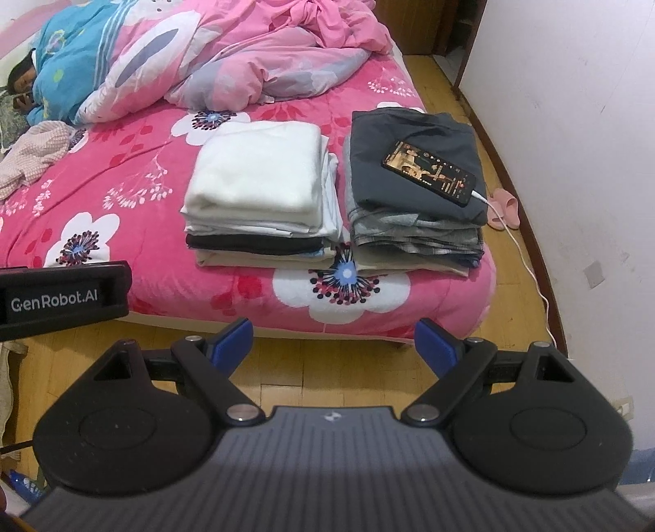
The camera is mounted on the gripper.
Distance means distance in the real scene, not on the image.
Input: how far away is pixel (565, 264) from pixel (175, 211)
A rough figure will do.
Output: They're about 1248 millimetres apart.
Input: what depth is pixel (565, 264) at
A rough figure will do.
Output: 919 millimetres.
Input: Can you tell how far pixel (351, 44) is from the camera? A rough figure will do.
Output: The camera is 881 millimetres from pixel (351, 44).
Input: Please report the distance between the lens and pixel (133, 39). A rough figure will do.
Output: Around 666 millimetres.
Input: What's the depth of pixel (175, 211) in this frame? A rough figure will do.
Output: Roughly 562 millimetres.
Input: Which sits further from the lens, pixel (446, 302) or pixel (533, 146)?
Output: I think pixel (533, 146).
